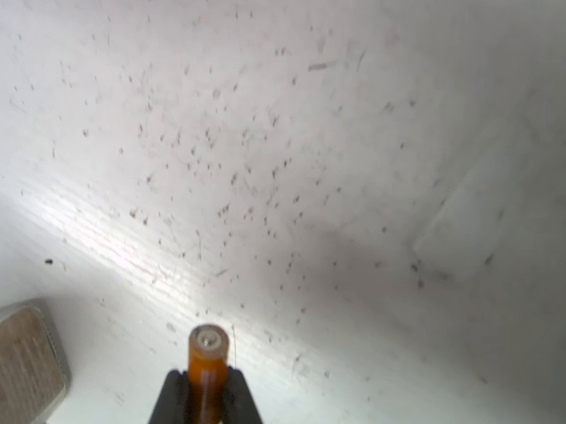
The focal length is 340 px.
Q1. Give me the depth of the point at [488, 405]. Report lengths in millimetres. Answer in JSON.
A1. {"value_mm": 169}

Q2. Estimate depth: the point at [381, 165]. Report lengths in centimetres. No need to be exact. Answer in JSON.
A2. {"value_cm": 15}

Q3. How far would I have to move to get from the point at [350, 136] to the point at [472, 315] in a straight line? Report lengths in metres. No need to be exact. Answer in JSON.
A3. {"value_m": 0.09}

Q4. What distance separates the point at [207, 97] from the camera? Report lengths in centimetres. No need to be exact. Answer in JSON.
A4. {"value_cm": 14}

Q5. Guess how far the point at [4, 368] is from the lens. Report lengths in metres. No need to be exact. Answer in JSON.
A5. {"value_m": 0.12}

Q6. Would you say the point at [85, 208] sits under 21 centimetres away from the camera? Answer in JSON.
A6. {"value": true}

